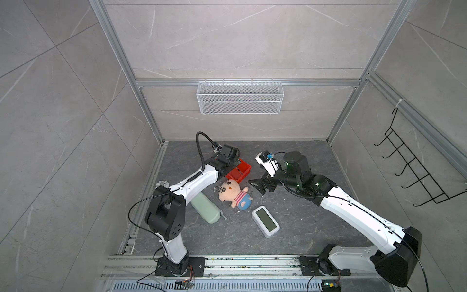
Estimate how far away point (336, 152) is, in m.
1.233
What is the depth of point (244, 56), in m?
0.851
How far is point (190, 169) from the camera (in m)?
1.082
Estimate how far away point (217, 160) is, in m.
0.671
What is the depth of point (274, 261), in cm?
76.9
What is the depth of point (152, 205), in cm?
48.5
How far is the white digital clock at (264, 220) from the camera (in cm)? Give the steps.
Opposite edges: (255, 206), (274, 234)
Actual span ≈ 15.2 cm
Span in pixels = sqrt((274 - 255)^2 + (234 - 206)^2) = 34 px
Focal length ≈ 180 px
Depth = focal length * actual span / span in pixels = 180 * 15.2 / 34 = 80.5 cm
